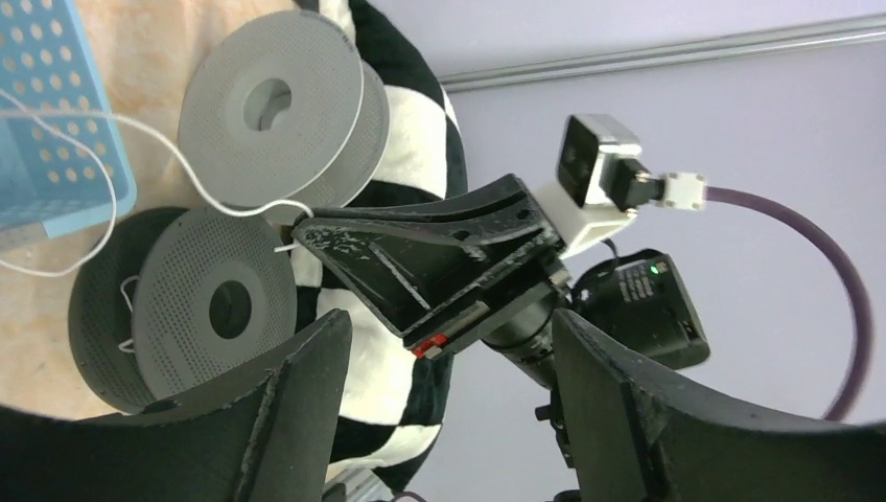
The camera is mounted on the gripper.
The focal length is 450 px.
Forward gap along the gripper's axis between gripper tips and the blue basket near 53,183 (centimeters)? 15.9 cm.
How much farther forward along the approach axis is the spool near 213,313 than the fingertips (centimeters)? 14.3 cm.
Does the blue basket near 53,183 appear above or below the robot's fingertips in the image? Above.
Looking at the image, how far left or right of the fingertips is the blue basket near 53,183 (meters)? Left 0.282 m.
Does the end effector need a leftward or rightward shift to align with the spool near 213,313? Left.
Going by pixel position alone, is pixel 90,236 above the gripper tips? Yes.
